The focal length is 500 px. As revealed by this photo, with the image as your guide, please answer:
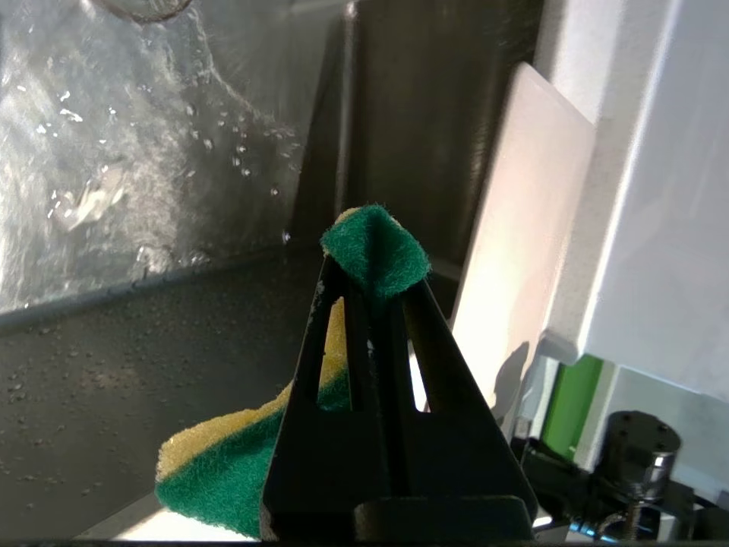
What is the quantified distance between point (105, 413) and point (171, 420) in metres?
0.038

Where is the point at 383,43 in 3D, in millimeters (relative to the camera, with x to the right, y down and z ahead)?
(17, -229, 500)

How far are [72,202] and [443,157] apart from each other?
13.20 inches

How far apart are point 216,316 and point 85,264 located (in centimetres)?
10.7

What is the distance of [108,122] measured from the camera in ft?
1.172

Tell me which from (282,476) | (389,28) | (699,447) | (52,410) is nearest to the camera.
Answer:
(282,476)

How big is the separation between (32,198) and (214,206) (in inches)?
5.94

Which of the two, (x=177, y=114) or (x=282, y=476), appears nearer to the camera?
(x=282, y=476)

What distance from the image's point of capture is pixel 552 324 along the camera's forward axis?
26.14 inches

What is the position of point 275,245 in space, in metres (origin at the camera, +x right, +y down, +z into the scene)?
(-0.094, -0.029, 0.510)

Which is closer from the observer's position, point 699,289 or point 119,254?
point 119,254

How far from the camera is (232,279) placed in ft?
1.464

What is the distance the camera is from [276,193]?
498 millimetres

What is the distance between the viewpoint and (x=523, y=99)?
0.380 m

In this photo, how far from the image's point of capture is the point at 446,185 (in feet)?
1.666

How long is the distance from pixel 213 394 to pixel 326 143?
320mm

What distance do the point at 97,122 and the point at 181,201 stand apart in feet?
0.301

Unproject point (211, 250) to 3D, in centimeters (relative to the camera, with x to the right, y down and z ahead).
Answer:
(-14.3, -2.2, 45.2)

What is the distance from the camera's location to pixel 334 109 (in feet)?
1.747

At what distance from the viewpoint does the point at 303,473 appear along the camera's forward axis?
0.074 meters

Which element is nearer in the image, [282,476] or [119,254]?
[282,476]

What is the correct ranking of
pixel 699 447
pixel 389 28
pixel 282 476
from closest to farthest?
pixel 282 476
pixel 389 28
pixel 699 447

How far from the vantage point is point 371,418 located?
0.083 m
